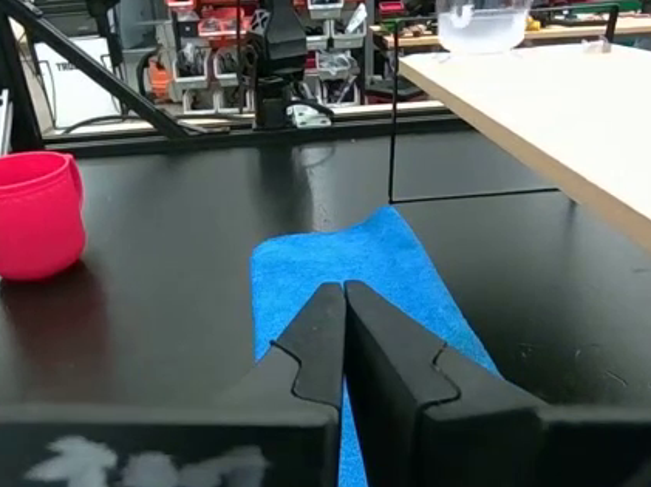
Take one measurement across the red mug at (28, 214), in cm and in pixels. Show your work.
Actual size ≈ 11.2 cm
Opposite edges: (9, 155), (49, 275)
Size in the image = √((49 - 9)² + (275 - 155)²) = 126 px
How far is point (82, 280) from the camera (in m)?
0.422
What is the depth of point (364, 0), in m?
2.178
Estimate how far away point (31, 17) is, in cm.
63.8
